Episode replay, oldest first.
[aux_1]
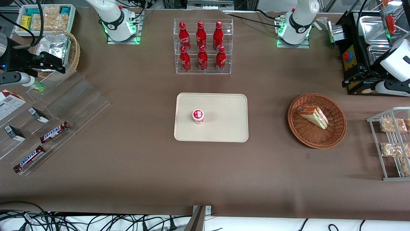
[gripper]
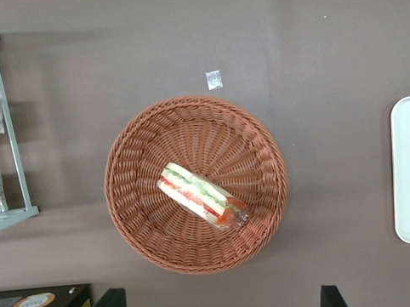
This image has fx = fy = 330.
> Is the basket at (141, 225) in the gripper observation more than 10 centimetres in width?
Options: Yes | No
Yes
